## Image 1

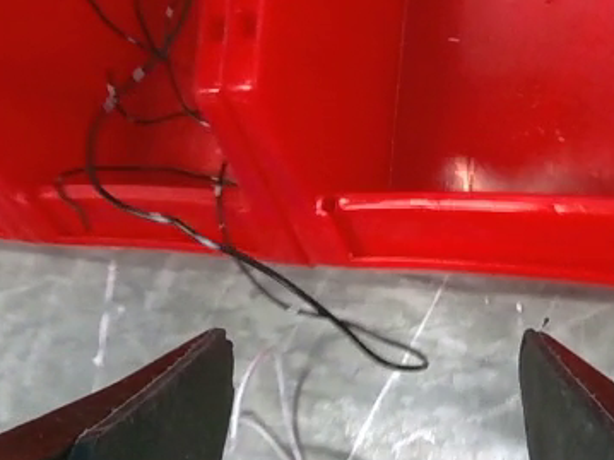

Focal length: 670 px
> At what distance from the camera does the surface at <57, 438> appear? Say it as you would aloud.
ninety millimetres
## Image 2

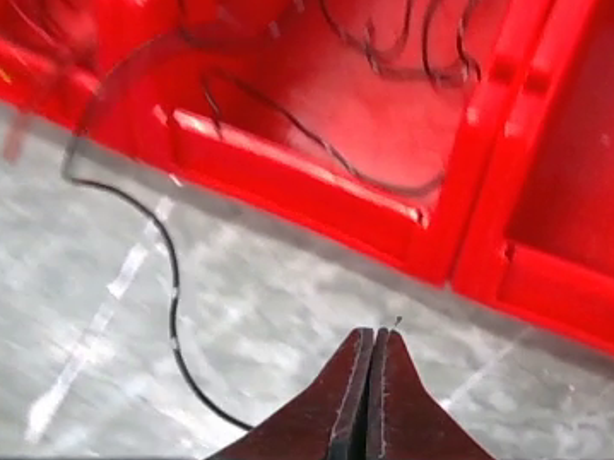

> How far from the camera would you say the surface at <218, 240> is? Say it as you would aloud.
two hundred seventy-three millimetres
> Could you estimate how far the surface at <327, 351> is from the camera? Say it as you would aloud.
two hundred fifty-three millimetres
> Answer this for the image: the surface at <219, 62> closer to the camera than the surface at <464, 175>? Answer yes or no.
no
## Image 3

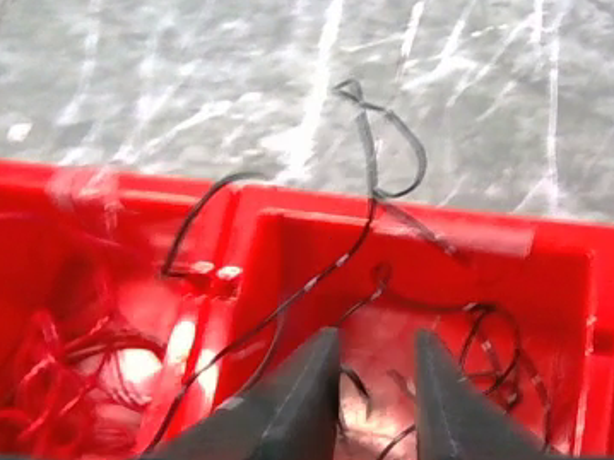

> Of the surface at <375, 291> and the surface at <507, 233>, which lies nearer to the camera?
the surface at <507, 233>
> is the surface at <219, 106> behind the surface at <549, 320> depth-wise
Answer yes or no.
yes
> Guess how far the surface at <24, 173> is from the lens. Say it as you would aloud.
two hundred forty-two millimetres
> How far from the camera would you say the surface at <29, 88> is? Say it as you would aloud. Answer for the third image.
three hundred sixty-five millimetres
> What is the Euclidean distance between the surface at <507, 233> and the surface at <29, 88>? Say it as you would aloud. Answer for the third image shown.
two hundred seventy-three millimetres
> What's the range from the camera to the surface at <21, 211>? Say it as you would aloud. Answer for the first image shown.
two hundred fifty-six millimetres
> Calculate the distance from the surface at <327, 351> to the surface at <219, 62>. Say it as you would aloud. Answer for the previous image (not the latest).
one hundred fifteen millimetres
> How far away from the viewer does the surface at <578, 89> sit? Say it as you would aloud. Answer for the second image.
two hundred forty-eight millimetres
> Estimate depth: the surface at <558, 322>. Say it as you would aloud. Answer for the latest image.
two hundred nineteen millimetres
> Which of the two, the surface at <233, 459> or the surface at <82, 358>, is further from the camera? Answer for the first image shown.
the surface at <82, 358>
